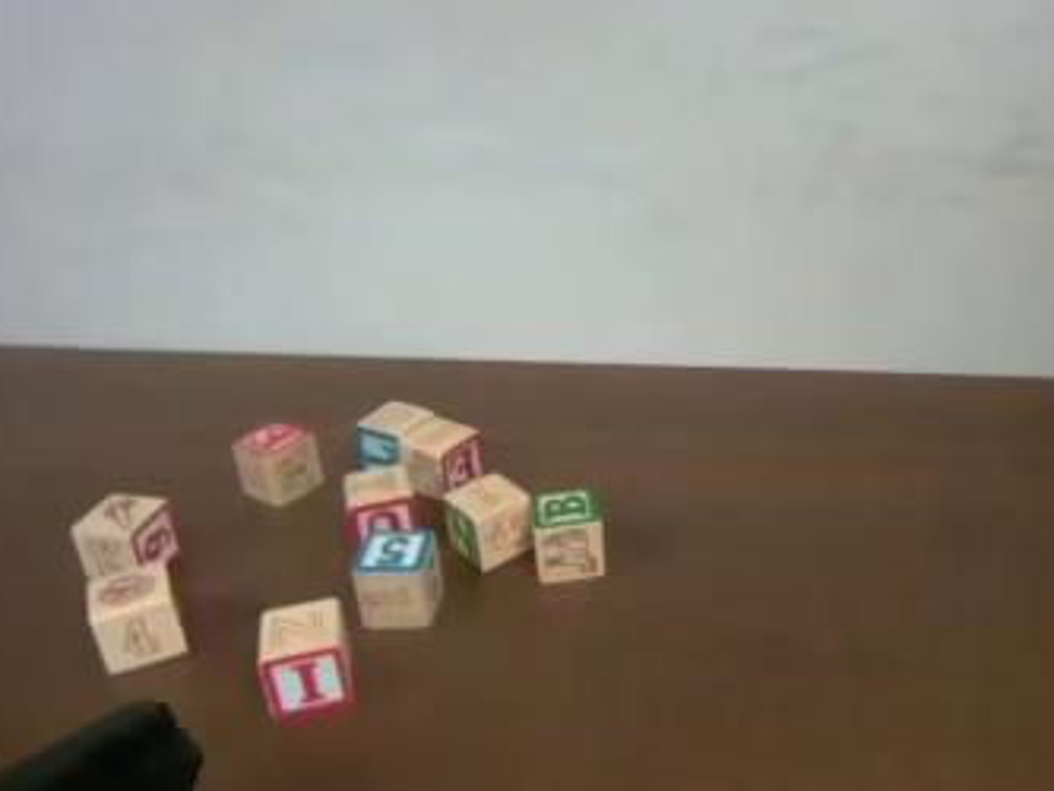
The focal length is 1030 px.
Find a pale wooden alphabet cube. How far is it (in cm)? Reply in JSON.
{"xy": [134, 618], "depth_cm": 41.2}
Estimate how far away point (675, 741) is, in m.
0.38
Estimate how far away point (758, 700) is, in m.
0.40
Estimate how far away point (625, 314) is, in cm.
65.7
